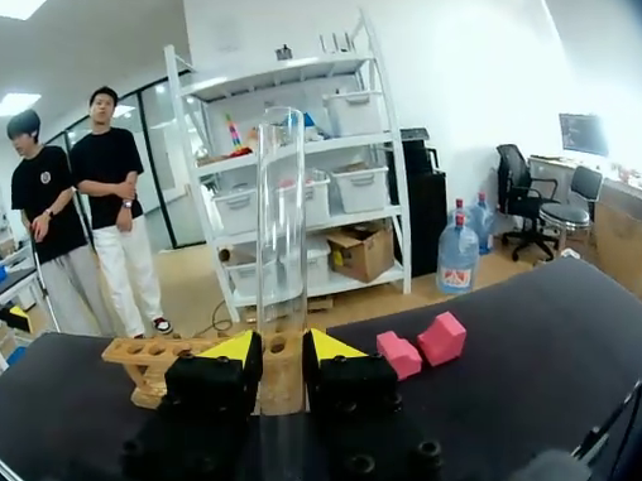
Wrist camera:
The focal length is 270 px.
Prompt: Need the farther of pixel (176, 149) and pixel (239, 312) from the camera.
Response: Pixel (176, 149)

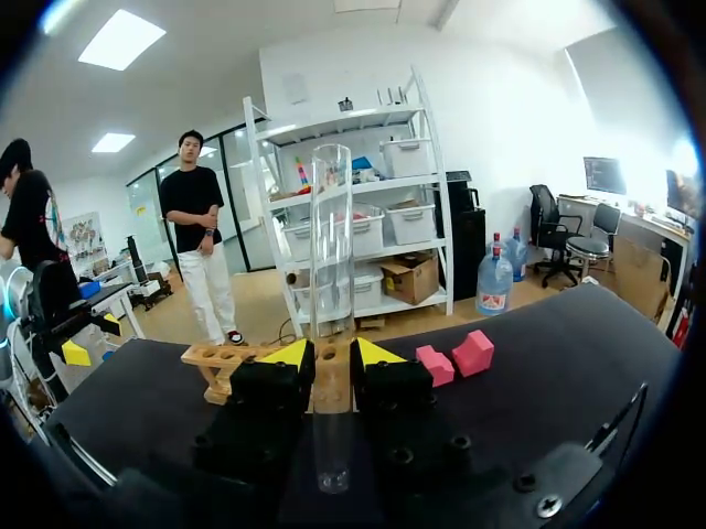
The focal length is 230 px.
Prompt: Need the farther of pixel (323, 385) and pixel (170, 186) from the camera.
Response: Pixel (170, 186)

